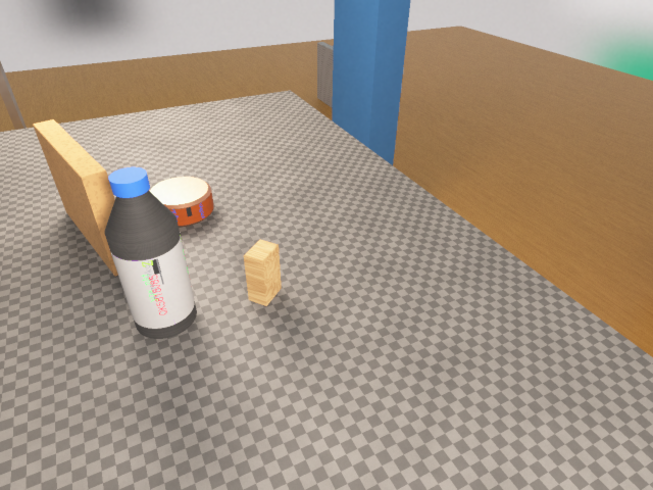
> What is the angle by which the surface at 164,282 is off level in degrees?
90
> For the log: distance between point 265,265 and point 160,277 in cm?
10.2
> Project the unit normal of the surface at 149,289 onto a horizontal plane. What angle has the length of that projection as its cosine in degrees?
0
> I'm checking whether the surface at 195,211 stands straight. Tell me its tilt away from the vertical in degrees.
0
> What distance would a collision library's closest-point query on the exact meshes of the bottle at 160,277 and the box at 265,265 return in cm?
5.5
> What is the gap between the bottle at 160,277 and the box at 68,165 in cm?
6.7
